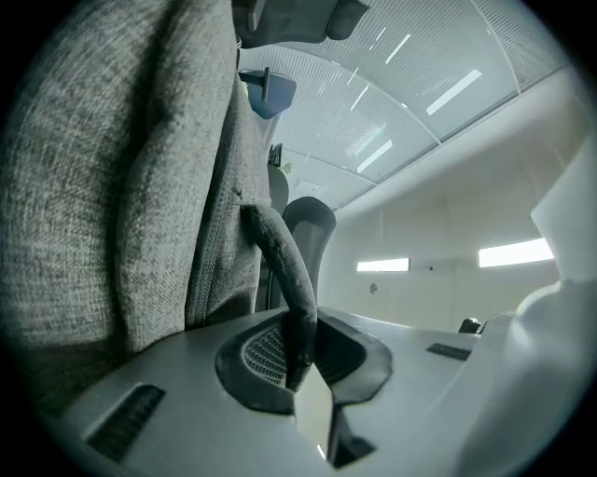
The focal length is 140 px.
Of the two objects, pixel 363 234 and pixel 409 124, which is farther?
pixel 363 234

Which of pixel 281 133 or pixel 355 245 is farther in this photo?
pixel 355 245

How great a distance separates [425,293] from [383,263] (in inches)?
39.35

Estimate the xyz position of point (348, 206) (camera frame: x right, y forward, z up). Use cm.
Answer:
(108.9, 296.8, 68.8)

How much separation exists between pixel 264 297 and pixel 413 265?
3.052 metres

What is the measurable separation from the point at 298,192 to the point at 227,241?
2794 mm

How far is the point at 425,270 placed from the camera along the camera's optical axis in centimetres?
200.6

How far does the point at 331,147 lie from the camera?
1548 mm

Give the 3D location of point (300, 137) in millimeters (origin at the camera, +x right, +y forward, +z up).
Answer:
(22, 1449, 1178)

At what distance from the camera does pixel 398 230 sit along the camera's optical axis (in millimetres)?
2505

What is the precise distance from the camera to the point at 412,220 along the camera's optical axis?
2253mm

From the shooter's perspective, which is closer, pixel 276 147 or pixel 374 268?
pixel 276 147

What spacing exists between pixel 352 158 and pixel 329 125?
1.940ft

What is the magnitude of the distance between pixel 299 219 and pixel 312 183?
7.507ft

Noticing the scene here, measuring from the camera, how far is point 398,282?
95.29 inches

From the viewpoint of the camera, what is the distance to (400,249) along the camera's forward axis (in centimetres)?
245.1

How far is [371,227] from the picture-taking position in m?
3.112

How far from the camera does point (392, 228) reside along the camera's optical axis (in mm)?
2627

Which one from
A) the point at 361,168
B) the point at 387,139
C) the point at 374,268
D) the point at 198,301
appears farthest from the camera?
the point at 374,268

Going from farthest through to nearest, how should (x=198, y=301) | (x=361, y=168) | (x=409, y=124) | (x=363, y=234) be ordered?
1. (x=363, y=234)
2. (x=361, y=168)
3. (x=409, y=124)
4. (x=198, y=301)

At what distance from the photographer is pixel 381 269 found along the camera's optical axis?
7.679ft

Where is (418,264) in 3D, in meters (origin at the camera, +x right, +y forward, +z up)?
(2.222, 2.139, -0.498)

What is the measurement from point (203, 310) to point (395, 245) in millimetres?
3208
